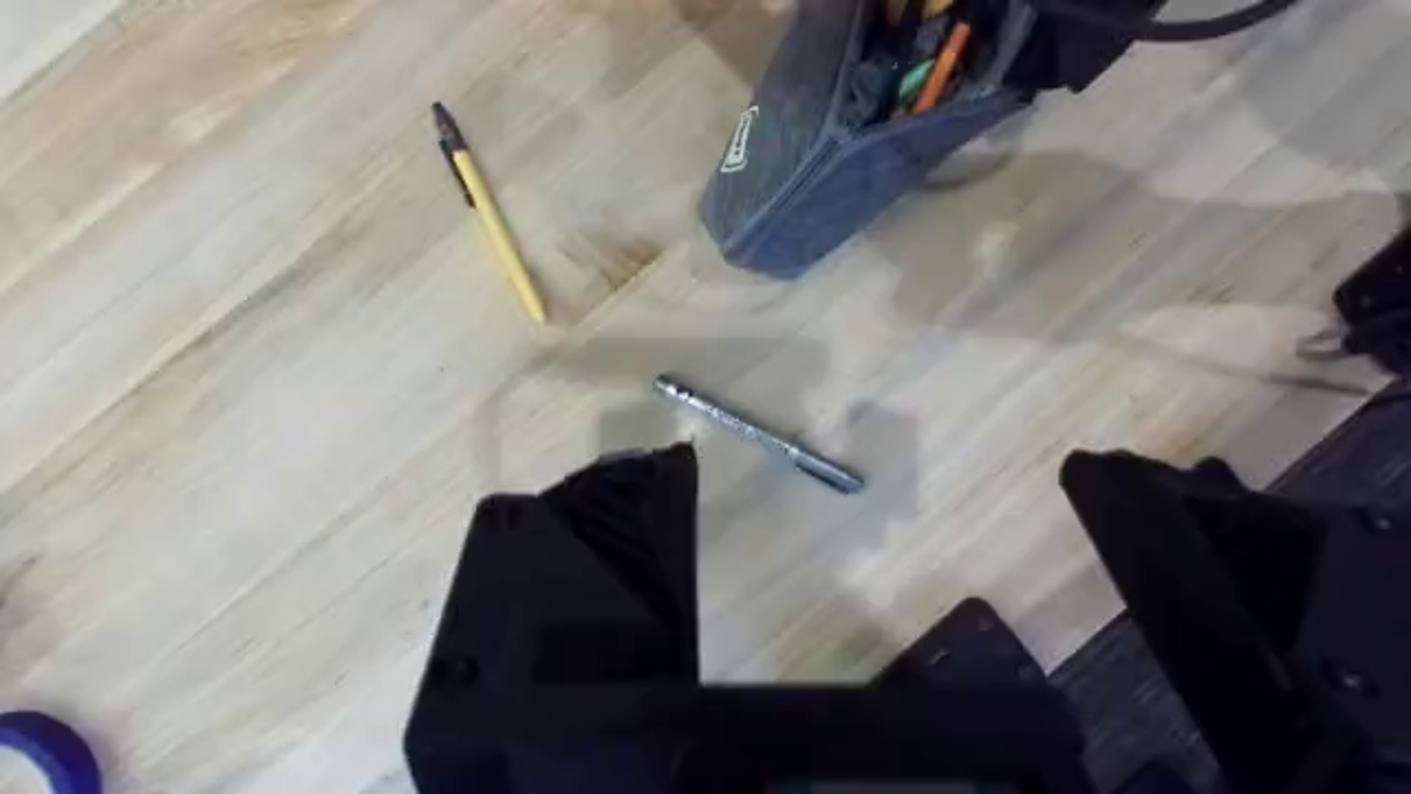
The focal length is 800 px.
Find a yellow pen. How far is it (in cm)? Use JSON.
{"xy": [488, 215], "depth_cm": 48.5}
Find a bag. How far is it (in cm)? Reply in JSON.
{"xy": [827, 164], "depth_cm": 40.6}
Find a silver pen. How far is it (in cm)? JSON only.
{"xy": [757, 433], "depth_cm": 49.3}
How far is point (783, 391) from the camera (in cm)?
50.0
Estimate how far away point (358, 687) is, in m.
0.488
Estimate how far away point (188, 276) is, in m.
0.483
